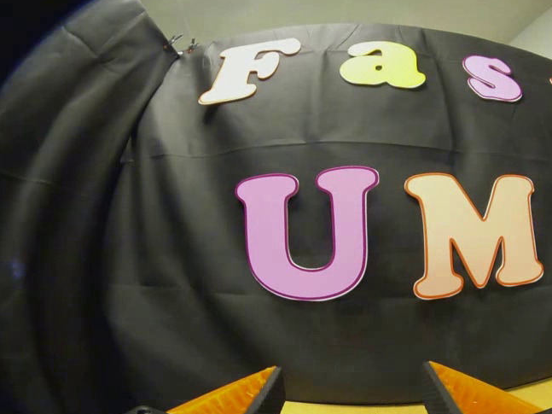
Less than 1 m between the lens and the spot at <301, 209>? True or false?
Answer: True.
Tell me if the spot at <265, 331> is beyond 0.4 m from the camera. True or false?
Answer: True.
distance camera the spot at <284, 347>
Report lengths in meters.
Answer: About 0.521 m.
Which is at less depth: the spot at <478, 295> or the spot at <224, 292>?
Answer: The spot at <478, 295>.
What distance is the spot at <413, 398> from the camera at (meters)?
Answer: About 0.404 m.
